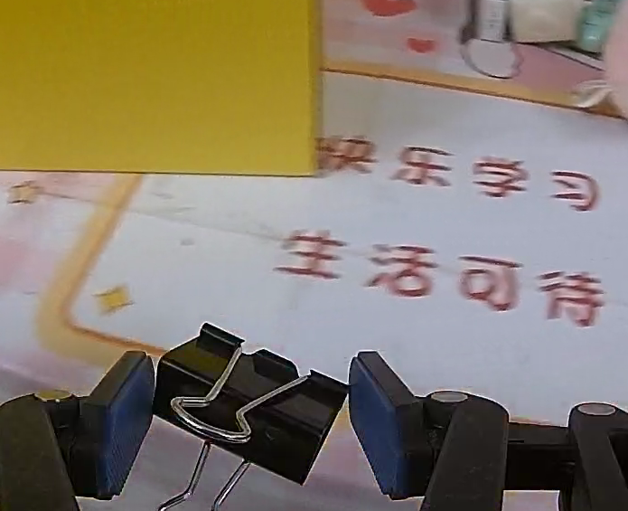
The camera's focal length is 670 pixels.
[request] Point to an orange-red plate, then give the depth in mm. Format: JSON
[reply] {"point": null, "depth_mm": null}
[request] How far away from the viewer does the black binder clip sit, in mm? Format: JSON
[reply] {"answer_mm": 138}
